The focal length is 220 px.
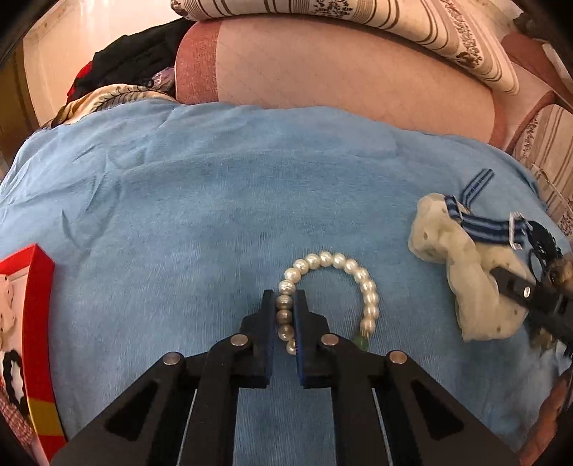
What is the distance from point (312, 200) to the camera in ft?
0.554

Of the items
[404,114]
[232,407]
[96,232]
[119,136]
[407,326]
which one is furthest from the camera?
[404,114]

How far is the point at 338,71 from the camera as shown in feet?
0.923

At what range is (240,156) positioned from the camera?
0.625 ft

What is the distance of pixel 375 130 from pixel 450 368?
11.89 inches

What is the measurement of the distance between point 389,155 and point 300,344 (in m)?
0.234

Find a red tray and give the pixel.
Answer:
[38, 283]

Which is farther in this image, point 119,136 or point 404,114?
point 404,114

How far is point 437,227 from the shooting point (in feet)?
0.388

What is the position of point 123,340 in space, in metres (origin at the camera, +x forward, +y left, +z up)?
(0.094, 0.096, -0.060)

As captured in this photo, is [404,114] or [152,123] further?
[404,114]

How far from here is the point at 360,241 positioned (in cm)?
15.1

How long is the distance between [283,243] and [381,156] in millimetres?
167

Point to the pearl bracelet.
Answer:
[353, 270]

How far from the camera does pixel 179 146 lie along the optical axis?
0.205 meters

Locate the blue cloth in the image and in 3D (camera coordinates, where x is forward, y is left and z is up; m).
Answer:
(201, 200), at (0.160, 0.065, 0.030)

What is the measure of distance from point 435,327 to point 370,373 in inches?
3.44

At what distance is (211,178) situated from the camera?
0.572ft

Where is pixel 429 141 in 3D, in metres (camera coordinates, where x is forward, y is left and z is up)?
(0.293, -0.251, 0.170)

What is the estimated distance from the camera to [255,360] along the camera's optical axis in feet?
0.234
